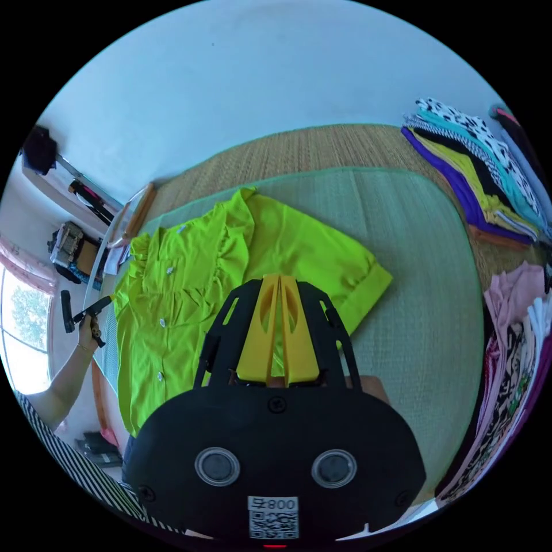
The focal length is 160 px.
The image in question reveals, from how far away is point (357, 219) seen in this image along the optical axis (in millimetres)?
308

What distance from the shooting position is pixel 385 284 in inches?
9.35

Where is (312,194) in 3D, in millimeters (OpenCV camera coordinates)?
(87, -220, 367)

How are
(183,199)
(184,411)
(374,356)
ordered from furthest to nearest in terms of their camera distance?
(183,199) > (374,356) > (184,411)

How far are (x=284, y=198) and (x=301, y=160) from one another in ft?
0.577

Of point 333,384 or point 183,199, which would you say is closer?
point 333,384

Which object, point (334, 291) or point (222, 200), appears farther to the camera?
point (222, 200)

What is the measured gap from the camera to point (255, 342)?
2.80 inches

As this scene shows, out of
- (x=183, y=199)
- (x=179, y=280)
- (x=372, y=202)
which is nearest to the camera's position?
(x=372, y=202)

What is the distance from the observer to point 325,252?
12.05 inches

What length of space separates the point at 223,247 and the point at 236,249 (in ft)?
0.155

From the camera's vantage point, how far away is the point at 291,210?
360 millimetres

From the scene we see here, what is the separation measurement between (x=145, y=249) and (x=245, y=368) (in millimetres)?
747

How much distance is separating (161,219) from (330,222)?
0.751 meters

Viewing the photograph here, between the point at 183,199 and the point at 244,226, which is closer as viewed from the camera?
the point at 244,226

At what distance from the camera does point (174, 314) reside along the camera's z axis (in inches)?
15.80

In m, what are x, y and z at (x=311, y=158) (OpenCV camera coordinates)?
(0.106, -0.385, 0.413)

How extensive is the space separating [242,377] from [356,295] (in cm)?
24.6

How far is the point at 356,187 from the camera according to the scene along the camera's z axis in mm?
331

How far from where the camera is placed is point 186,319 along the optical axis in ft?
1.250

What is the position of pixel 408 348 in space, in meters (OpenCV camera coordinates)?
(0.224, 0.113, 0.209)

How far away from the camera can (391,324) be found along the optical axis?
233mm

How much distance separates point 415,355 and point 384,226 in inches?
10.05
